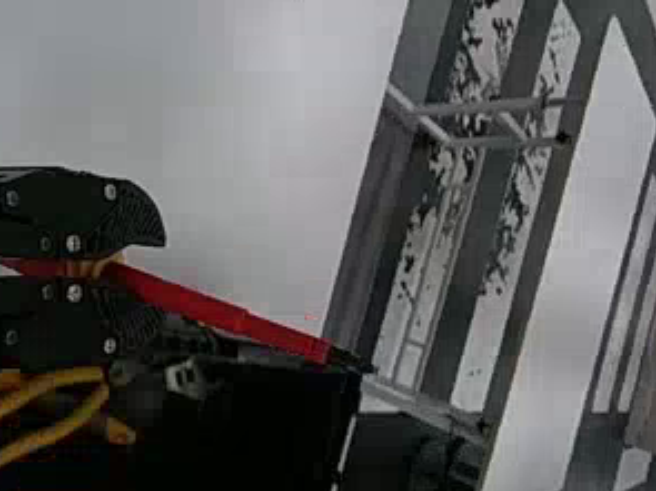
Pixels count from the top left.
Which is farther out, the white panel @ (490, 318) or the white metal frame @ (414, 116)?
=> I'd go with the white panel.
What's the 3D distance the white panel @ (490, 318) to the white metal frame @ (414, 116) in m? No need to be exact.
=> About 1.31 m apart.
